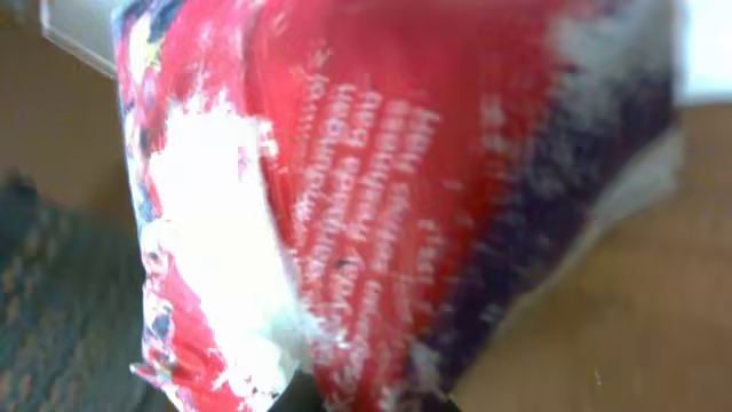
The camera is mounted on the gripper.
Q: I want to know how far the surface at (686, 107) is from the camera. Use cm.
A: About 25.1 cm.
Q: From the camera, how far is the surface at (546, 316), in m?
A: Estimated at 0.251 m.
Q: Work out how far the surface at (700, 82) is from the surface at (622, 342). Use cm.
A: About 17.9 cm.
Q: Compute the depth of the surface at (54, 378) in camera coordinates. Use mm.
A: 415 mm or so.
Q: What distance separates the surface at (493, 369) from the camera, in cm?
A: The camera is 25.7 cm from the surface at (493, 369).
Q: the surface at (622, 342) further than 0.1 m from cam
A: Yes.
